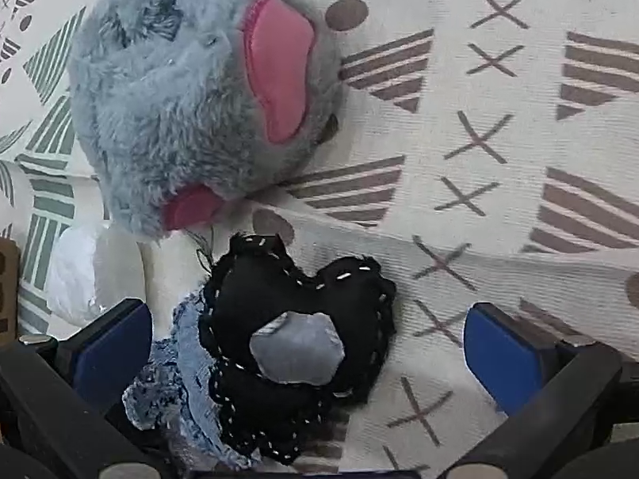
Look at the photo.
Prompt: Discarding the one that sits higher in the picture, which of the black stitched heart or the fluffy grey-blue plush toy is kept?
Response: The black stitched heart

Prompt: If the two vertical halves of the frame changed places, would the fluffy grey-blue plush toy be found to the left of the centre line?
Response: No

